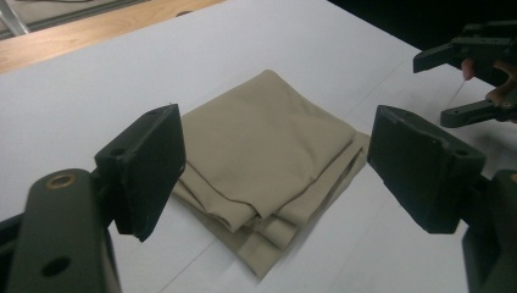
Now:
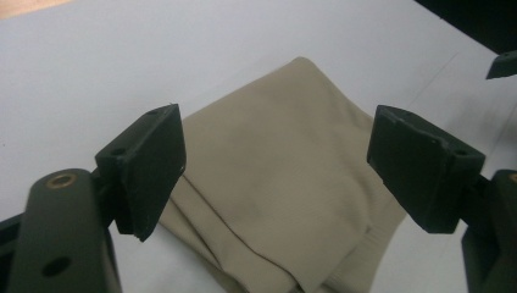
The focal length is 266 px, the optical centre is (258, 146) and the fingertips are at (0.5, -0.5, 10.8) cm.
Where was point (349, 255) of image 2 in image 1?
[296, 198]
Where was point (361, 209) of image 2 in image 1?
[308, 167]
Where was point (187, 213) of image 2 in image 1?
[184, 181]
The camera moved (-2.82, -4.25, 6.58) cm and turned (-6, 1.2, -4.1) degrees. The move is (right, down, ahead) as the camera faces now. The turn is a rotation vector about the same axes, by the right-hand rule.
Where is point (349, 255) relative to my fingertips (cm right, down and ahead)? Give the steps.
In image 1: (296, 198)
Lens distortion: small
With the camera's turn undone = (296, 198) rotated by (6, -1.2, 4.1) degrees = (287, 172)
Parallax in y = 172 − 255 = -83 px
Pixels from centre = 172 − 146 = 26 px
Depth = (focal length × move down − pixels from centre × move ahead) / parallax = (266 × (-4.25) − 26 × 6.58) / (-83) = (-1130.5 − 171.08) / (-83) = -1301.58 / (-83) = 15.7 cm
Right of the camera = (x − centre x) × depth / focal length = (349 − 258) × 15.7 / 266 = 5.4 cm
Down from the camera = (y − centre y) × depth / focal length = (255 − 146) × 15.7 / 266 = 6.4 cm
From the fingertips = (right, down, depth) − fingertips = (5.4, 6.4, 15.7) − (0.5, -0.5, 10.8) = (4.9, 6.9, 4.9) cm
Would closing now pinch that exact spot? no
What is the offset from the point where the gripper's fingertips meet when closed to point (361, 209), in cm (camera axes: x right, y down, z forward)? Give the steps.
In image 1: (308, 167)
Lens distortion: small
With the camera's turn undone = (308, 167) rotated by (6, -1.2, 4.1) degrees = (301, 142)
Parallax in y = 142 − 209 = -67 px
Pixels from centre = 142 − 146 = -4 px
Depth = (focal length × move down − pixels from centre × move ahead) / parallax = (266 × (-4.25) − (-4) × 6.58) / (-67) = (-1130.5 − (-26.32)) / (-67) = -1104.18 / (-67) = 16.5 cm
Right of the camera = (x − centre x) × depth / focal length = (361 − 258) × 16.5 / 266 = 6.4 cm
Down from the camera = (y − centre y) × depth / focal length = (209 − 146) × 16.5 / 266 = 3.9 cm
From the fingertips = (right, down, depth) − fingertips = (6.4, 3.9, 16.5) − (0.5, -0.5, 10.8) = (5.9, 4.4, 5.7) cm
Would closing now pinch that exact spot? no
